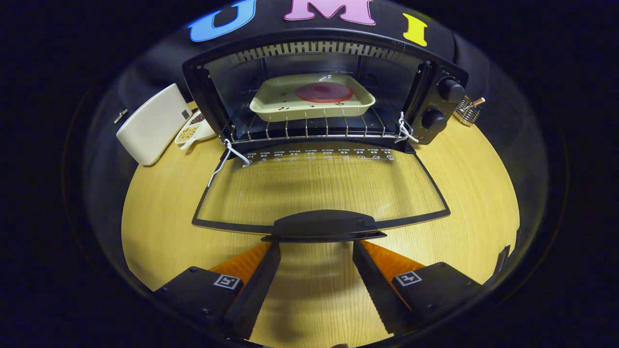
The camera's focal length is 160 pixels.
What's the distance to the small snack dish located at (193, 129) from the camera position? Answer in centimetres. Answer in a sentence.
It's roughly 24.8cm from the lens.
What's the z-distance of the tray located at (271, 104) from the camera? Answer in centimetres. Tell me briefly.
Looks like 17.5cm.
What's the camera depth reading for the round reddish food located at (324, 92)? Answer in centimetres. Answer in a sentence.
Its depth is about 18.9cm.
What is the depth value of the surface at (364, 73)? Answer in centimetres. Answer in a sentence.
The camera is 27.1cm from the surface at (364, 73).
